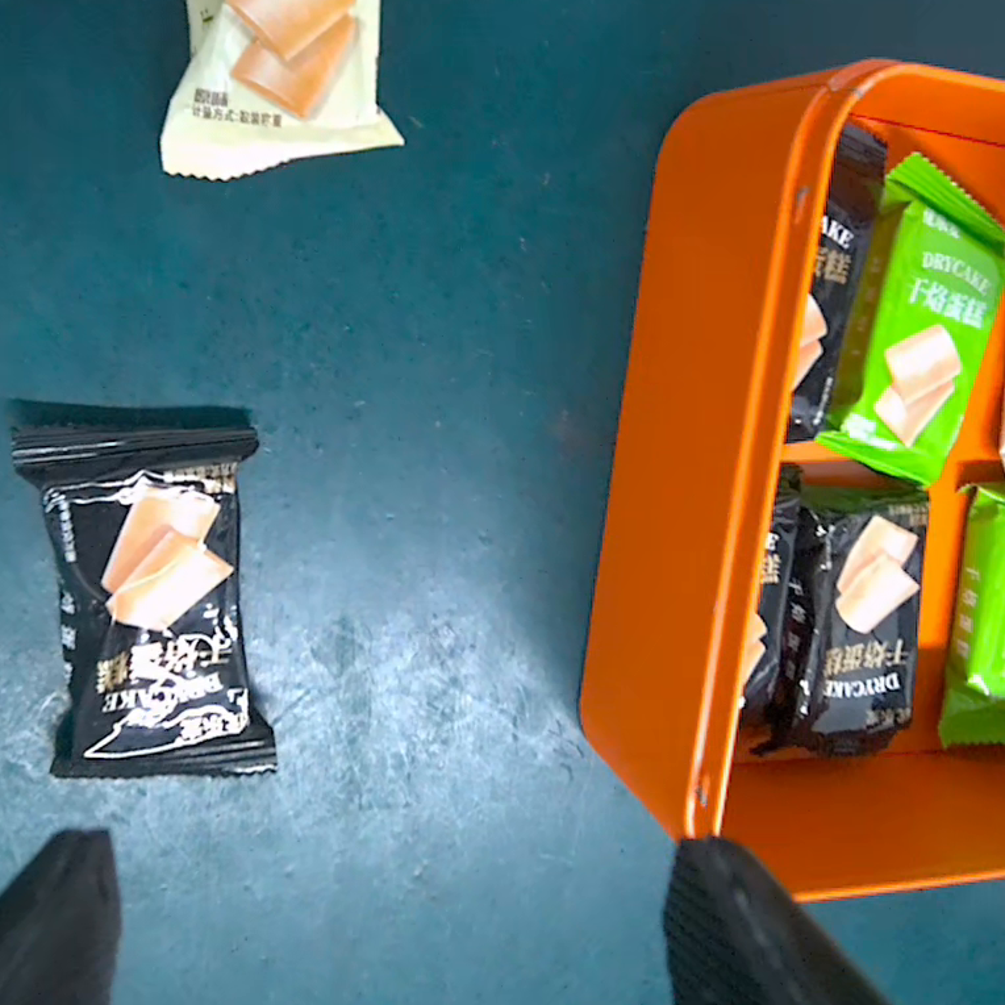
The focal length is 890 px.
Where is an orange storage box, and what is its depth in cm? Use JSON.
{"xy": [914, 817], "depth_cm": 24.8}
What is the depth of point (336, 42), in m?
0.187
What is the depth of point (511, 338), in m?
0.228
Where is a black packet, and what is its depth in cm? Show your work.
Position in the image: (853, 197)
Opposite edges: (809, 440), (865, 129)
Apparent size = √((865 − 809)² + (440 − 129)²) = 316 px
Actual size ≈ 8.1 cm
Depth = focal length × actual size ÷ apparent size = 890 × 8.1 ÷ 316 = 22.8 cm
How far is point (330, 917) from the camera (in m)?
0.241
